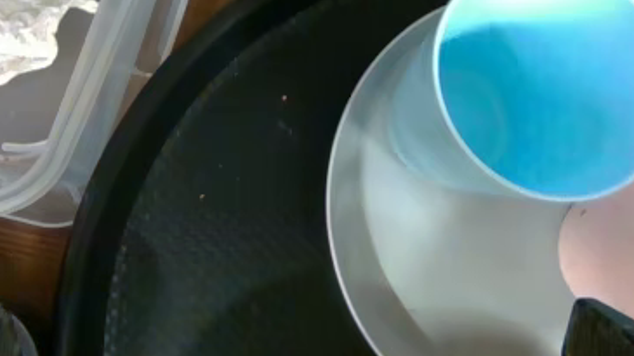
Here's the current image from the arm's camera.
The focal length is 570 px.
The side offset from the fingertips to the plate seen at (459, 297) works out to 2.8 inches right.
